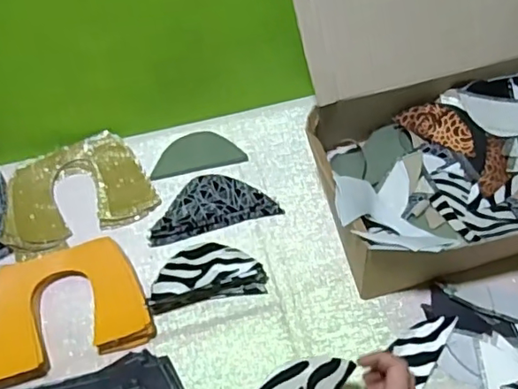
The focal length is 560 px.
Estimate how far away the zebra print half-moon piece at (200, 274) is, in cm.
59.5
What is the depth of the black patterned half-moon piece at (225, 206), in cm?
66.6
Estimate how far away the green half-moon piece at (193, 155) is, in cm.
70.9
